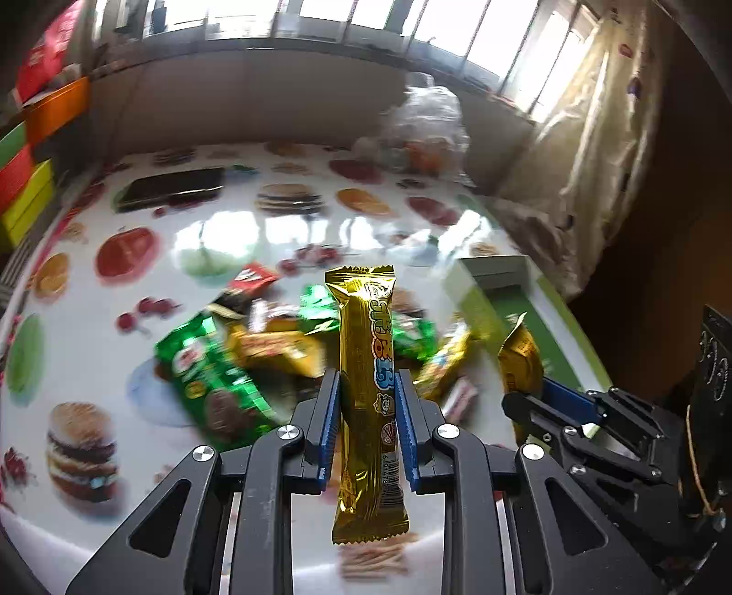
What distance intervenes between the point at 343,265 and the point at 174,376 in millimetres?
197

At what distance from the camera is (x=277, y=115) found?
0.44 m

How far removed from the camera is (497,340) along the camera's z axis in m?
0.25

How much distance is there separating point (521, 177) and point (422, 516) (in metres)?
0.82

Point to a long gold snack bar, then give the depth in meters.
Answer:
(368, 380), 0.111 meters

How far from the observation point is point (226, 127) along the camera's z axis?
41.9 cm

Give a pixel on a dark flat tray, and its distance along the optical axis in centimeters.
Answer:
(174,188), 30.0 centimeters

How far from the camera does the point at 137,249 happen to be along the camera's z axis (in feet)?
0.77

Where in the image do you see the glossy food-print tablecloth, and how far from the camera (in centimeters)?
[220, 247], 26.6 centimeters

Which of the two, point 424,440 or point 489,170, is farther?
point 489,170

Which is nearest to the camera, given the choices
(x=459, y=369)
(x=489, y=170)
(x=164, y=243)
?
(x=459, y=369)

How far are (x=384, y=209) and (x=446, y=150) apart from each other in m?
0.19

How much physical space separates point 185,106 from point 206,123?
6.3 cm

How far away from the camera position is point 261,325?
0.687ft

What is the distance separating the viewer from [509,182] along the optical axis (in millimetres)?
665

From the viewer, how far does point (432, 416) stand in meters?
0.09

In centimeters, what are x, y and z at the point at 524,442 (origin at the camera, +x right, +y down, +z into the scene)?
(9.9, 8.3, 13.9)

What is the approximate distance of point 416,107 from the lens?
395 mm

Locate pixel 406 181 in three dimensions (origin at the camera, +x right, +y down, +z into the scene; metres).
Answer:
(0.077, -0.228, 0.472)

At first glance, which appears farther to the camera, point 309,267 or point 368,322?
point 309,267
